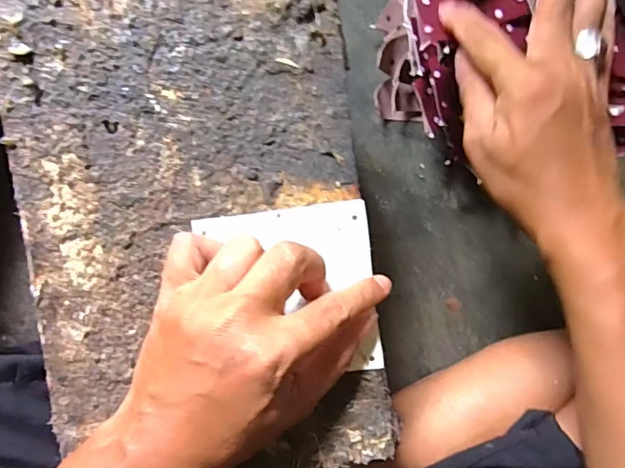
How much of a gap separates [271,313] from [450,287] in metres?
0.28

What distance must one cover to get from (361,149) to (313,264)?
0.24 metres

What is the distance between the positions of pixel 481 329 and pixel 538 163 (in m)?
0.24

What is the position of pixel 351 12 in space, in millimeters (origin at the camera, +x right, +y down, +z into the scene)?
(36, -204, 466)

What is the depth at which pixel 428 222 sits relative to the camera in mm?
478

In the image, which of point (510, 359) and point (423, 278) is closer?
point (510, 359)

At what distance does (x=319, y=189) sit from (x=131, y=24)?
140 mm

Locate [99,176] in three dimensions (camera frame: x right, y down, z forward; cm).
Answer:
(-12.1, -3.3, 28.4)

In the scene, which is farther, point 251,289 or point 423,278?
point 423,278

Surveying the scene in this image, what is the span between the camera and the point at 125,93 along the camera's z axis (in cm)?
28.5

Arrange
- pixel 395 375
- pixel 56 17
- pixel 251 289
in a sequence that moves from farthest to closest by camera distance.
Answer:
pixel 395 375 → pixel 56 17 → pixel 251 289

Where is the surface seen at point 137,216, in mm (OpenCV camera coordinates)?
(-100, -10, 286)

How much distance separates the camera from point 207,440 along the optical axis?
238 mm

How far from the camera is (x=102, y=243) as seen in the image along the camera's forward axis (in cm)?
28.5

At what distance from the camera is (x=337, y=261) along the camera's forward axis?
29.3cm

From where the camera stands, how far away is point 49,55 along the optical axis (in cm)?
28.0

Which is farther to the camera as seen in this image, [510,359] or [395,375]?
[395,375]

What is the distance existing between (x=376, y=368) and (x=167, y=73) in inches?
8.33

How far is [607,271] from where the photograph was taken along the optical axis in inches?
10.79

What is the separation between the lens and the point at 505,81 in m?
0.30

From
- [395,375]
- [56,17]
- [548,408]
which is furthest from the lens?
[395,375]

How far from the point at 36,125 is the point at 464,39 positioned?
26.2 cm

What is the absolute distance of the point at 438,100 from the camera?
41.6 centimetres
